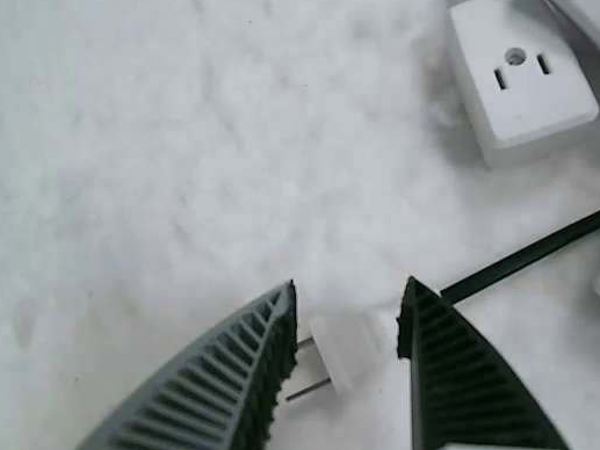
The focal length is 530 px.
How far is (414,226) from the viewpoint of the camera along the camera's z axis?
0.145 meters

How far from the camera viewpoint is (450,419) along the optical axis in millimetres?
91

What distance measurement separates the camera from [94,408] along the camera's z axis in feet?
0.534

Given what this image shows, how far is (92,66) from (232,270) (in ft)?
0.305

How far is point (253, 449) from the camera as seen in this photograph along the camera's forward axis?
0.300 feet

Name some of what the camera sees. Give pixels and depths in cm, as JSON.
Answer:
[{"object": "white table", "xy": [130, 101], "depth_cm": 18.0}, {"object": "outlet socket", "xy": [523, 71], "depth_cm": 13.0}]

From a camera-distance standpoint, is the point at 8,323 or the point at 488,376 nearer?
the point at 488,376

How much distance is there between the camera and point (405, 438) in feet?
0.448

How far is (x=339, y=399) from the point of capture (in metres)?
0.142

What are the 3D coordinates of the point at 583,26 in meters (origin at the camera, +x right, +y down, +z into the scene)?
(0.068, -0.048, 0.124)

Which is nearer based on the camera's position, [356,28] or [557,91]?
[557,91]

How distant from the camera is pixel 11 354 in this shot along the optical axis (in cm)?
17.5

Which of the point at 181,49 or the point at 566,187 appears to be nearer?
the point at 566,187

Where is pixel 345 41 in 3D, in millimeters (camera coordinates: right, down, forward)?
(14, -57, 161)

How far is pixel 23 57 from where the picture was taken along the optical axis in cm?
19.9

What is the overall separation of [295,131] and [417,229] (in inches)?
1.87

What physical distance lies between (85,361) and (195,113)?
84 mm

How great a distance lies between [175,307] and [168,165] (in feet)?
0.149
